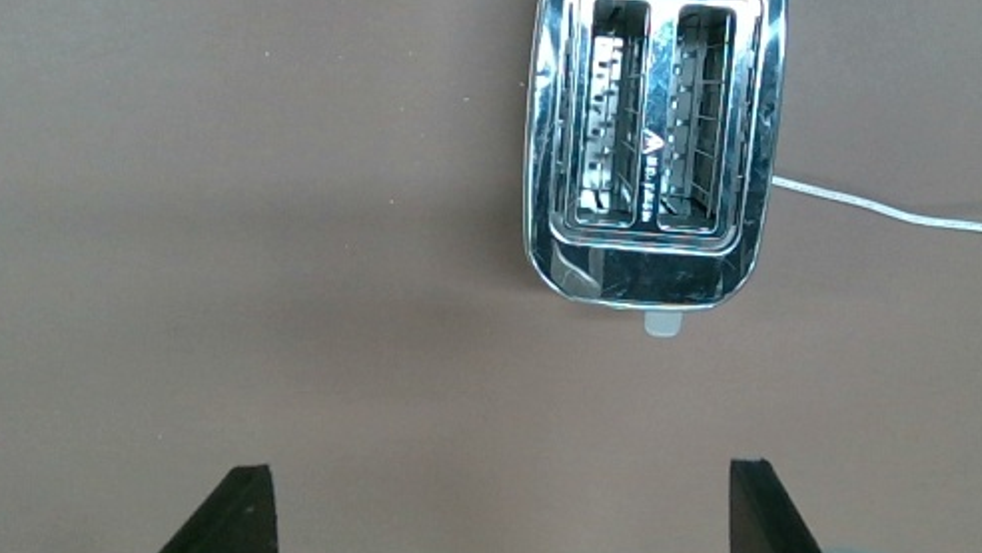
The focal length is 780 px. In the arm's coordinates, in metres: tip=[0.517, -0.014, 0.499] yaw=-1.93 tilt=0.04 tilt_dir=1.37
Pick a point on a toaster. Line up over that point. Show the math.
Toaster: pixel (655, 132)
Spot straight below the gripper: (551, 226)
Error right in the image ≈ 0.065 m
Error up in the image ≈ 0.058 m
Image right, in the arm's axes = (cos(yaw), sin(yaw)) = (cos(-1.93), sin(-1.93)) = (-0.352, -0.936)
Image up, in the arm's axes = (-sin(yaw), cos(yaw)) = (0.936, -0.352)
Move = error right · image right + error up · image up = 0.065 · (-0.352, -0.936) + 0.058 · (0.936, -0.352) = (0.031, -0.081) m
New position = tip + move = (0.517, -0.014) + (0.031, -0.081) = (0.548, -0.095) m
Length of the move = √(0.031² + (-0.081)²) = 0.087 m
Lined up before the move (within 0.02 m)? 0.087 ≥ 0.02, so no
